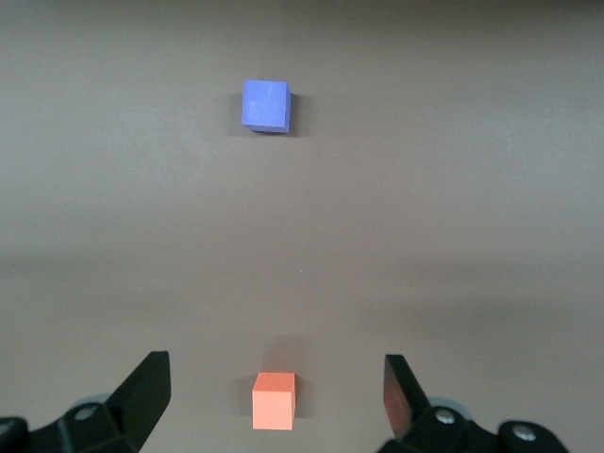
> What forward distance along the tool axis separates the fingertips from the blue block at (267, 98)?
35.6 cm
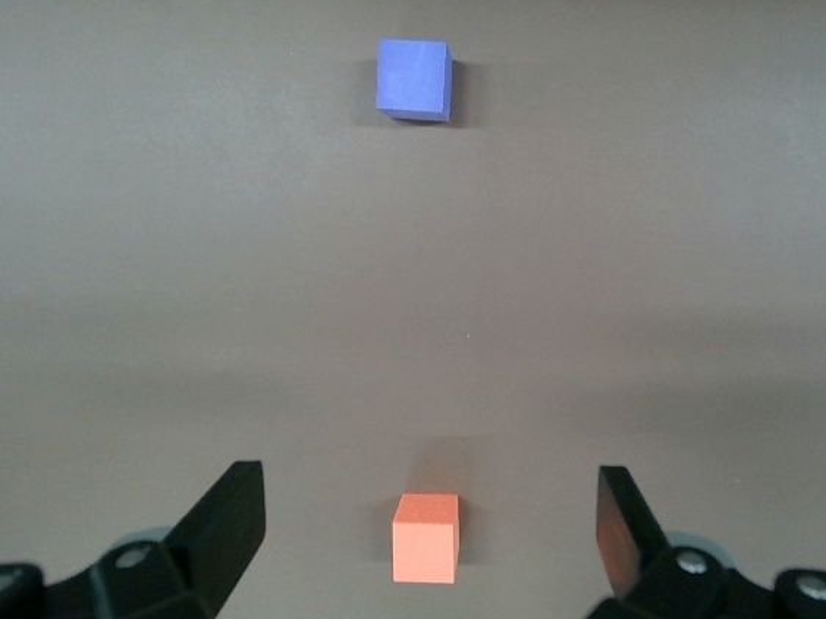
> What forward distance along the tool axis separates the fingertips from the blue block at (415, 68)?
35.6 cm
